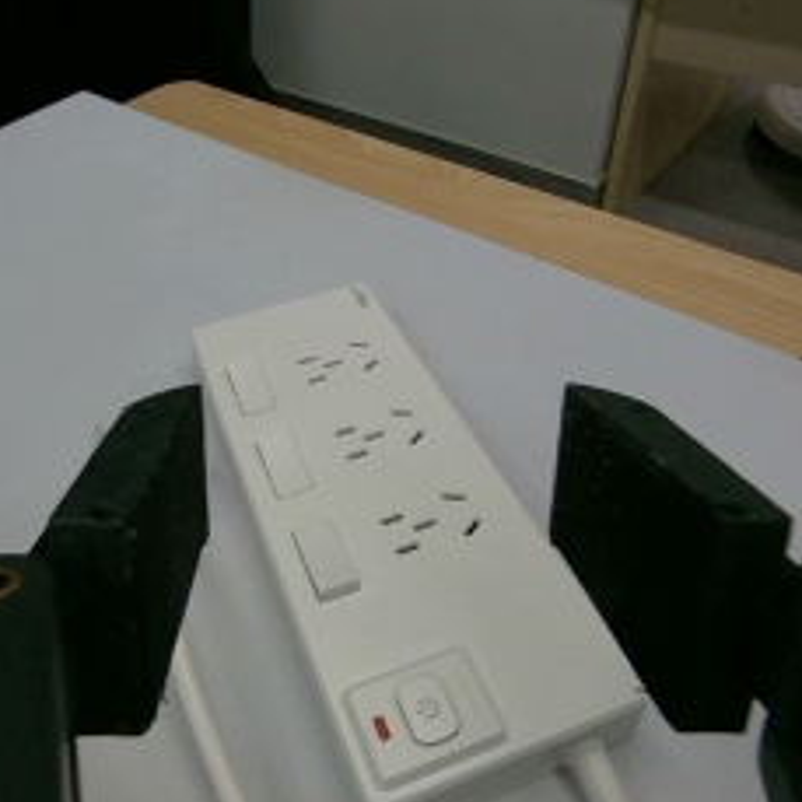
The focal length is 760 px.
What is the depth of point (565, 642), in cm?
22.1
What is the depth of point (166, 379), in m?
0.353
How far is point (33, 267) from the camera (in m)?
0.429
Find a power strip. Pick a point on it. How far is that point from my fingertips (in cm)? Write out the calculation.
Where the fingertips would meet: at (377, 436), depth ~ 11.2 cm
Power strip: at (471, 670), depth ~ 21.6 cm
Forward = object depth - fingertip depth = 21.6 - 11.2 = 10.4 cm
Right of the fingertips ~ 3.5 cm
Down from the fingertips ~ 7.3 cm
Total distance = sqrt(forward**2 + right**2 + down**2) = sqrt(10.4**2 + 3.5**2 + 7.3**2) = 13.2 cm
